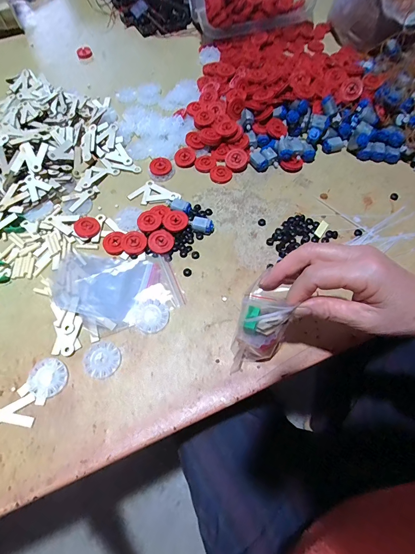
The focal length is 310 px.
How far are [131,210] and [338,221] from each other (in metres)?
0.28

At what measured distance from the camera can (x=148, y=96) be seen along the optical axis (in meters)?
0.55

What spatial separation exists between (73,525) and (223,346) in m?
0.84

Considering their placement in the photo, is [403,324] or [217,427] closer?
[403,324]

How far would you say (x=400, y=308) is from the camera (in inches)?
9.37

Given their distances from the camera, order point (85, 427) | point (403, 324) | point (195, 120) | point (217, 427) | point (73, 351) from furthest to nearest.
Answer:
point (195, 120), point (217, 427), point (73, 351), point (85, 427), point (403, 324)

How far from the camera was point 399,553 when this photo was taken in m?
0.22

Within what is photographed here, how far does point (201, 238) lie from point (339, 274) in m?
0.21

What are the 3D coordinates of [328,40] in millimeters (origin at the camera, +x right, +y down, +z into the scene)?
(243, -475, 630)

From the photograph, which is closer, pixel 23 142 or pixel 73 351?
pixel 73 351

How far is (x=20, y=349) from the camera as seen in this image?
357mm

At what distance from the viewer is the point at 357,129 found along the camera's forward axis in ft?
1.54

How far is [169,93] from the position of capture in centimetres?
54.6

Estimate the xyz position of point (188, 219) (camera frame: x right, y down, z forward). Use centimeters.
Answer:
(-2.5, -7.7, 41.9)

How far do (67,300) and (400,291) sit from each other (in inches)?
13.46

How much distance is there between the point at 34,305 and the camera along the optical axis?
14.90 inches

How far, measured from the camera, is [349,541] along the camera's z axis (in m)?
0.24

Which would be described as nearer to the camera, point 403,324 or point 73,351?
point 403,324

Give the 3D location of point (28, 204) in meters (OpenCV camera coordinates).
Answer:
(-0.243, -0.099, 0.427)

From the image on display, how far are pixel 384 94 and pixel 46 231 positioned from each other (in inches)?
20.70

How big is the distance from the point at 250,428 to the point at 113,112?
0.53 m

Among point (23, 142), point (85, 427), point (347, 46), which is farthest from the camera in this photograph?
point (347, 46)

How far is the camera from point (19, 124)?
486mm
